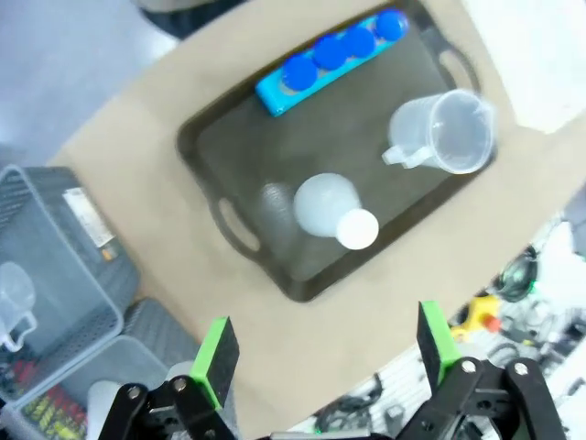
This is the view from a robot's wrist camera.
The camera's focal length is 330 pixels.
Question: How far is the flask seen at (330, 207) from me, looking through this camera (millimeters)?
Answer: Maybe 351 mm.

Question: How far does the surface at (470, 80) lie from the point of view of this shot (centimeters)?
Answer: Approximately 42.9 cm.

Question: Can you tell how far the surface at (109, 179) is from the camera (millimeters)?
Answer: The camera is 396 mm from the surface at (109, 179).

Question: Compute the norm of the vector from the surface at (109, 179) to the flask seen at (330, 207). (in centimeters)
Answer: Around 29.3 cm.

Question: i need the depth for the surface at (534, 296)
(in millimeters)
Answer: Approximately 713 mm.

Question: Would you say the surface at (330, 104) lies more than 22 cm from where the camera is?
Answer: Yes.

